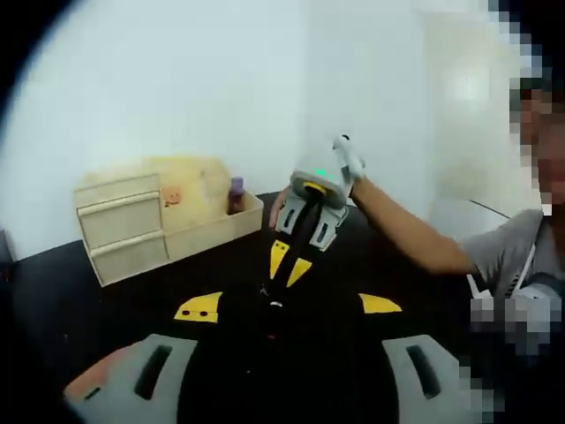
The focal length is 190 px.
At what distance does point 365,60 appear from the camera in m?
0.469

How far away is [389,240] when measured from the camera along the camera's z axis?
0.955 feet

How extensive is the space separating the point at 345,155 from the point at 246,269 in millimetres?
215

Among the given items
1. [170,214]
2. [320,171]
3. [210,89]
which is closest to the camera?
[320,171]

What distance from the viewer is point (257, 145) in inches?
23.42

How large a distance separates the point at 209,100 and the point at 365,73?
1.758 feet

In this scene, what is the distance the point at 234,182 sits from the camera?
0.374m

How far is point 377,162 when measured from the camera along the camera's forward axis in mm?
572

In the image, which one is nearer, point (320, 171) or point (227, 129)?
point (320, 171)

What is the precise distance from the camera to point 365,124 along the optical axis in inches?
22.07

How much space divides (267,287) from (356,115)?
2.033ft

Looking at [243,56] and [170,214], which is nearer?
[170,214]

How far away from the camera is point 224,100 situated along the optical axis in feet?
1.442

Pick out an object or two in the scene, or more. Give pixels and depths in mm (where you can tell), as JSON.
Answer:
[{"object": "black table", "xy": [70, 291]}, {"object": "small purple-capped bottle", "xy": [235, 195], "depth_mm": 377}, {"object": "pale wooden organizer", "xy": [124, 230]}, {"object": "slim black bottle", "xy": [281, 284], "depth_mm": 240}, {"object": "open tray", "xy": [222, 226], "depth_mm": 323}]

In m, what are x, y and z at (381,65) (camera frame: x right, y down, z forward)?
(0.339, -0.518, 0.443)

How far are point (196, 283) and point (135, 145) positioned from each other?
0.336 meters

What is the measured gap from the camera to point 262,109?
1.820 ft

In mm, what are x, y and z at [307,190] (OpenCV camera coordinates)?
(26, -26, 223)
